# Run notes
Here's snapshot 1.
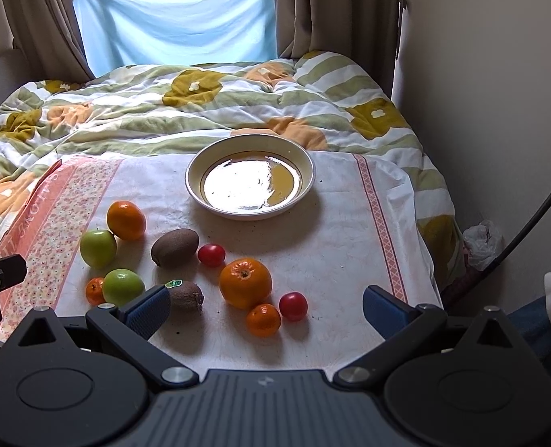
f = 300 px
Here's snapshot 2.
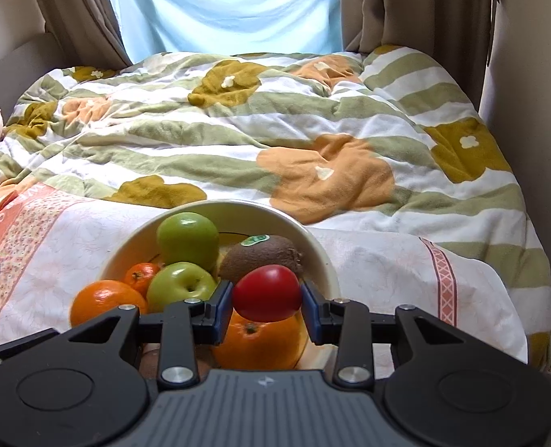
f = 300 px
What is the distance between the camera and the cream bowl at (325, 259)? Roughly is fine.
9in
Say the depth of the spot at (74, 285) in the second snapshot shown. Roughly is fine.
10in
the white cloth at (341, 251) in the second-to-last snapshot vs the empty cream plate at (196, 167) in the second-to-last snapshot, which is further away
The empty cream plate
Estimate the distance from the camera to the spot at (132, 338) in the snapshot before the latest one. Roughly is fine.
3in
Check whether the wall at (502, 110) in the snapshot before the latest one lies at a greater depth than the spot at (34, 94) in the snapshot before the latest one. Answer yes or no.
No
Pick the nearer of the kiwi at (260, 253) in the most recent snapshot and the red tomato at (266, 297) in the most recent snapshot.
The red tomato
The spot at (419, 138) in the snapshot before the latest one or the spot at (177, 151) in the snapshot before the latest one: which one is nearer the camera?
The spot at (177, 151) in the snapshot before the latest one
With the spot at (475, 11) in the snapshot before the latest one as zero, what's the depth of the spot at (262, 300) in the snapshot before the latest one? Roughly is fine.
-12in
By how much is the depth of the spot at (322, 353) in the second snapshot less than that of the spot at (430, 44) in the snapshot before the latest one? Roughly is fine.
31in
